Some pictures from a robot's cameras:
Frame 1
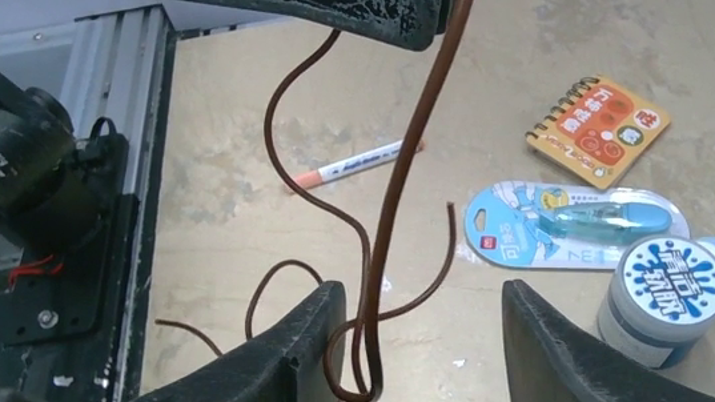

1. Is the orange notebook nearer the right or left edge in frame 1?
right
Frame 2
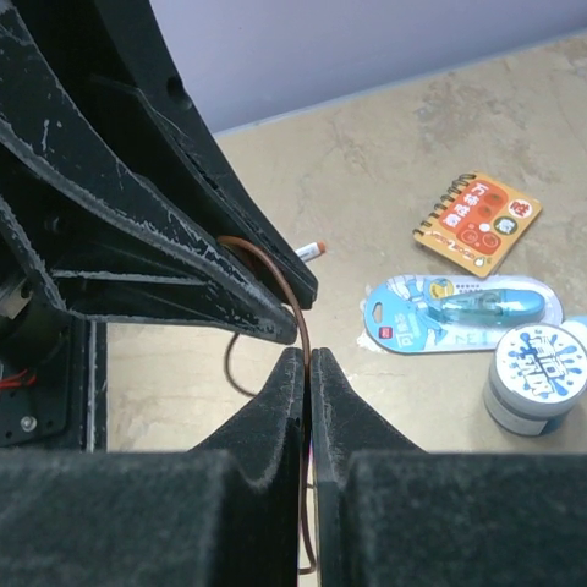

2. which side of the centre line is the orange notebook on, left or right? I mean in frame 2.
right
